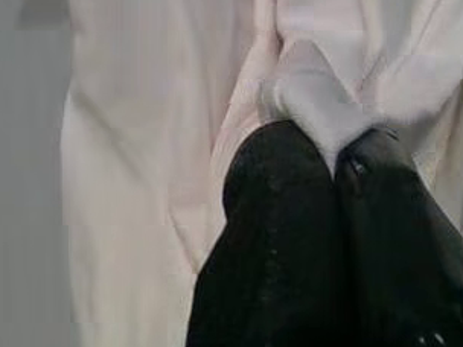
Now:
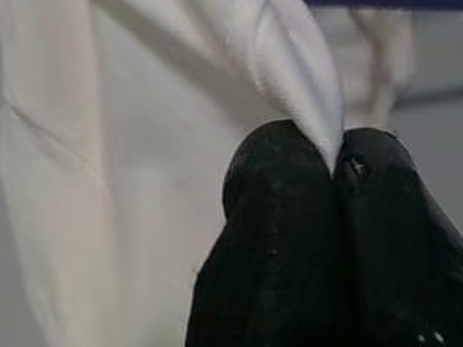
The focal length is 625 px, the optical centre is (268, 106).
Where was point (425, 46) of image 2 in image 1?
out of view
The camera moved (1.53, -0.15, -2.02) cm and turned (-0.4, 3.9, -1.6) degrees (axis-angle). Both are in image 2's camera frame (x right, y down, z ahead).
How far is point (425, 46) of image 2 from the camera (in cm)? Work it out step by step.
In image 1: out of view, so can't triangulate
Depth ≈ 23.2 cm
